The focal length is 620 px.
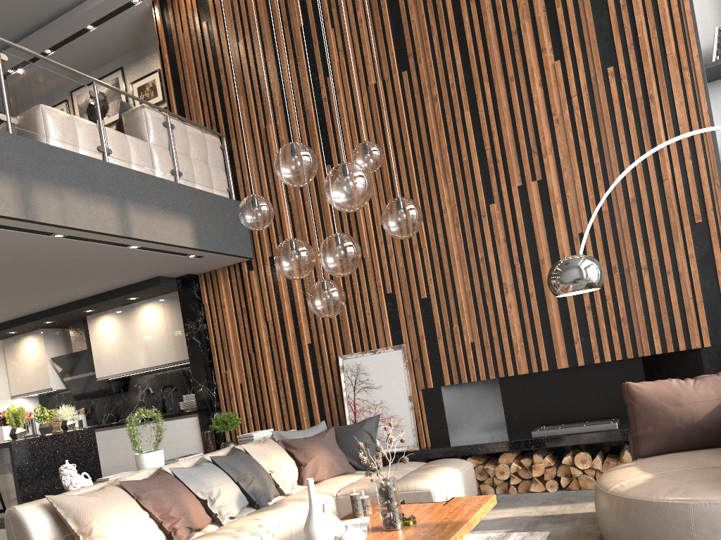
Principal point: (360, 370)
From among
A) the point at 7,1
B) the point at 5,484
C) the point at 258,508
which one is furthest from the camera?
the point at 7,1

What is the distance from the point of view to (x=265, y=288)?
6488 millimetres

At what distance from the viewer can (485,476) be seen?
17.9 feet

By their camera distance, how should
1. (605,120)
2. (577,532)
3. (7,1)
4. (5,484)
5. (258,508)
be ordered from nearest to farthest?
(577,532), (258,508), (605,120), (5,484), (7,1)

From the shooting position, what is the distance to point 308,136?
6180 millimetres

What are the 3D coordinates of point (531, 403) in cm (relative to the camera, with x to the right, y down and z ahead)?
(161, 31, 582)

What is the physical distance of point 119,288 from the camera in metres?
6.92

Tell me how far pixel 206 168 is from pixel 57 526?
3.97 meters

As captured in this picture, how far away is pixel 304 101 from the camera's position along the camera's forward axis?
20.2 ft

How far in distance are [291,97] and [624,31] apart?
309cm

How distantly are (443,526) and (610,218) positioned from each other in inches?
123

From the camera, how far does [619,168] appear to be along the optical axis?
4952 millimetres

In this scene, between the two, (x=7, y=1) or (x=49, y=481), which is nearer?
(x=49, y=481)

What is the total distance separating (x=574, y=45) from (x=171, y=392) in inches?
228

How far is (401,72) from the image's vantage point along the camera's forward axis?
5712 millimetres

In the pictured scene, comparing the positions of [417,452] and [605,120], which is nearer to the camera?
[605,120]

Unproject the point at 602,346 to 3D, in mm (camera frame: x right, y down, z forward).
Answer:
(2000, -198, 5095)

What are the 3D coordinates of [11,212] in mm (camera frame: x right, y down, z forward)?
(-2331, -1054, 4118)

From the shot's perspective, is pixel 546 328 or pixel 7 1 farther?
pixel 7 1

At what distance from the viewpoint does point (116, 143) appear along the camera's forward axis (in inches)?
203

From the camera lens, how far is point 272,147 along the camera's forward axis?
6.33 m

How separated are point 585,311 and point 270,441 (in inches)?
113

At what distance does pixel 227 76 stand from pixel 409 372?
3.72 m
